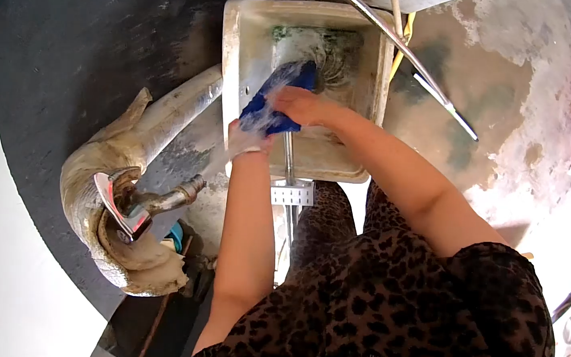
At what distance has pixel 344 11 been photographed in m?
0.481

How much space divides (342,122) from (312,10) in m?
0.339

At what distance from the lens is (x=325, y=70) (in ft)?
2.487

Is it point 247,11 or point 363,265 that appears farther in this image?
point 247,11

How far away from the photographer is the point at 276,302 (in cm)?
29.6

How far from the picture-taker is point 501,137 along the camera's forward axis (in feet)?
2.998

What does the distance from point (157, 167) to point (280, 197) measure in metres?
0.330

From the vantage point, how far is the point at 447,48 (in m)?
0.781

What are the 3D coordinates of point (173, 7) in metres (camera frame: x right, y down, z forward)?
(-0.221, -0.336, 0.363)

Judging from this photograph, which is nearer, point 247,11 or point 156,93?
point 156,93

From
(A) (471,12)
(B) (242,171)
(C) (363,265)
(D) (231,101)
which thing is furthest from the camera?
(A) (471,12)

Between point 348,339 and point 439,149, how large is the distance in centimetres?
110.0

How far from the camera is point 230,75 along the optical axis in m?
0.540

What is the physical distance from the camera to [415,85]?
90.4cm

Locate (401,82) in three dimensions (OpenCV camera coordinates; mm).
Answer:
(486, -408, 909)

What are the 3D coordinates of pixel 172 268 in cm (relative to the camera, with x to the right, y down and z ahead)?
(-11.3, 8.9, 21.6)

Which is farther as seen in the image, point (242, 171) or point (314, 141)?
point (314, 141)

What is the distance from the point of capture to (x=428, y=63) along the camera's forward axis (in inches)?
32.85

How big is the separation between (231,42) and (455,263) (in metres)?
0.577

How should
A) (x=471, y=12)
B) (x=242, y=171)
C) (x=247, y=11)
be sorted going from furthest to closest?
(x=471, y=12) > (x=247, y=11) > (x=242, y=171)

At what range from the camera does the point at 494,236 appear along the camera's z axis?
0.610 feet

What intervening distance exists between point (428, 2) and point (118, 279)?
876 mm

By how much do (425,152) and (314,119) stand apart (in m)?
0.879
